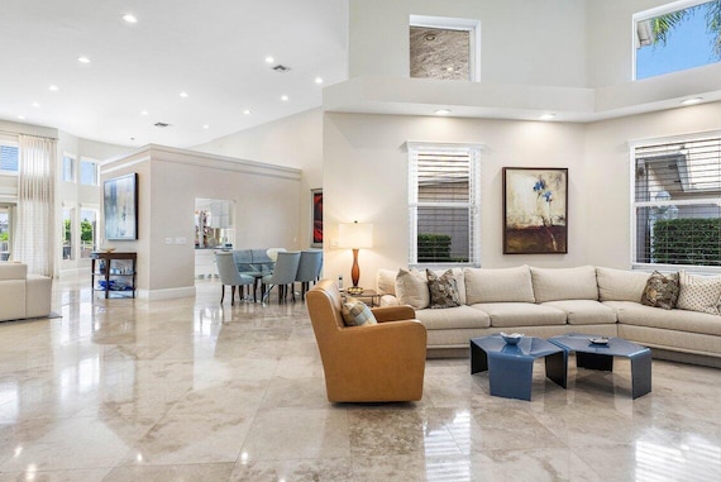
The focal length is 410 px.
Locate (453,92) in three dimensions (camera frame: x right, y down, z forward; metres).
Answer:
(1.14, -1.81, 5.03)

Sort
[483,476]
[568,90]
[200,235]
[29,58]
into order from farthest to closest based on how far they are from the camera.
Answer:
[200,235]
[29,58]
[568,90]
[483,476]

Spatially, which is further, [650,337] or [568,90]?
[568,90]

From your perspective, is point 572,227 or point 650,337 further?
point 572,227

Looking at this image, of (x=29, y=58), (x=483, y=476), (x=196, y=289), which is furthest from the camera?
(x=196, y=289)

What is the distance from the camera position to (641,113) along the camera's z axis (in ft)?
17.2

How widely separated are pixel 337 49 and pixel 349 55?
7.21 feet

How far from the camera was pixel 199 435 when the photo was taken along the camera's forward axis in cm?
251

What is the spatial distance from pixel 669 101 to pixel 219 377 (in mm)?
5860

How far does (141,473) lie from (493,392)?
249 centimetres

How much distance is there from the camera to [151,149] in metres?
7.94

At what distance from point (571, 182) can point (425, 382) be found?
12.3 feet

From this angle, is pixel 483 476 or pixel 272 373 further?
pixel 272 373

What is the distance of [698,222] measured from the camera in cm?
491

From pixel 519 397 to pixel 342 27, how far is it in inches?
228

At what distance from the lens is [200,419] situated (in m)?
2.75

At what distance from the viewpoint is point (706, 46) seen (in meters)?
4.91

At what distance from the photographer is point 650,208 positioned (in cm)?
523

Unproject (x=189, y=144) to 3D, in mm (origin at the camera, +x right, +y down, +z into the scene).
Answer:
(-5877, -3279, 13981)

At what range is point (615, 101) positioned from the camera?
17.0 ft

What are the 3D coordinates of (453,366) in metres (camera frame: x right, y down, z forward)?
(0.92, 1.25, 4.00)

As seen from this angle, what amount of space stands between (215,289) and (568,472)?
8.64 metres

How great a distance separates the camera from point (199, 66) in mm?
7638
